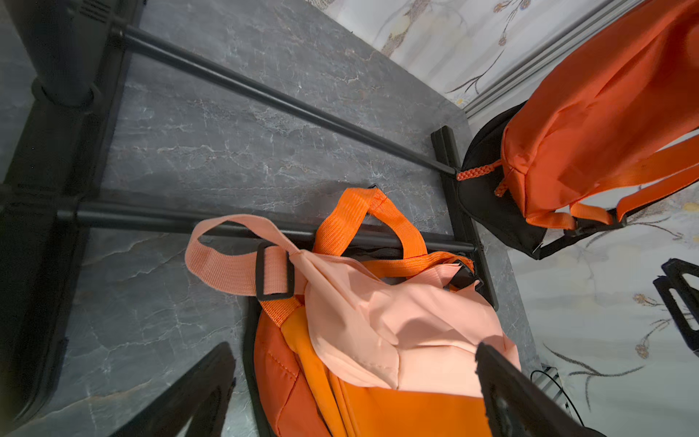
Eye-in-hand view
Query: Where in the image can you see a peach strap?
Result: (227, 265)
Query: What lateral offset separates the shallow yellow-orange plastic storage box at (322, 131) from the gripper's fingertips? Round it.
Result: no shallow yellow-orange plastic storage box visible
